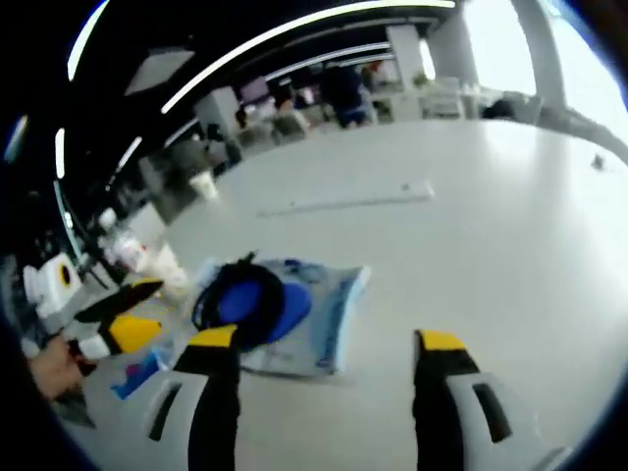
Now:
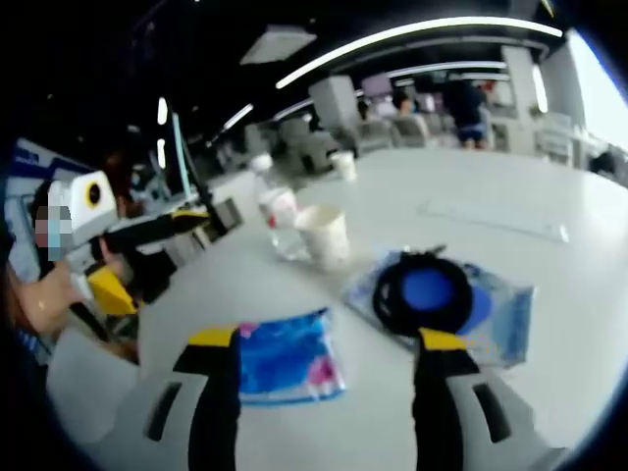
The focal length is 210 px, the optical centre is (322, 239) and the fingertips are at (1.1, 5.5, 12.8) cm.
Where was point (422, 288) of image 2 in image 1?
[238, 300]
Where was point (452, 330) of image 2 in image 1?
[261, 339]
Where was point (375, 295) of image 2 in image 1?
[193, 318]
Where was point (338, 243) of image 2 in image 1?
[169, 275]
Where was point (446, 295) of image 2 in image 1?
[255, 302]
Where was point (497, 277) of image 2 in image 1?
[319, 267]
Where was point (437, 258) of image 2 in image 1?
[250, 265]
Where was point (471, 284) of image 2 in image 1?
[285, 282]
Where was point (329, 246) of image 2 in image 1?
[162, 280]
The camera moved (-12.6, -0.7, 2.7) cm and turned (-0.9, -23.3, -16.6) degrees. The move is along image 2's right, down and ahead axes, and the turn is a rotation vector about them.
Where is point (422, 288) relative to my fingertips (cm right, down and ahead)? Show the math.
Same point in image 1: (238, 300)
Lens distortion: too large to triangulate
Depth by eye ≈ 20.4 cm
Right of the camera ≈ 10.8 cm
Down from the camera ≈ 5.3 cm
From the fingertips = (right, down, depth) − fingertips = (10.8, 5.3, 20.4) − (1.1, 5.5, 12.8) = (9.7, -0.2, 7.6) cm
Would the fingertips close on that exact spot? no
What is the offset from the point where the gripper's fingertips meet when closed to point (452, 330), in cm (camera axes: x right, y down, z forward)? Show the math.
Same point in image 1: (261, 339)
Lens distortion: too large to triangulate
Depth by eye ≈ 14.8 cm
Right of the camera ≈ 11.7 cm
Down from the camera ≈ 8.1 cm
From the fingertips = (right, down, depth) − fingertips = (11.7, 8.1, 14.8) − (1.1, 5.5, 12.8) = (10.6, 2.6, 2.0) cm
Would the fingertips close on that exact spot? no
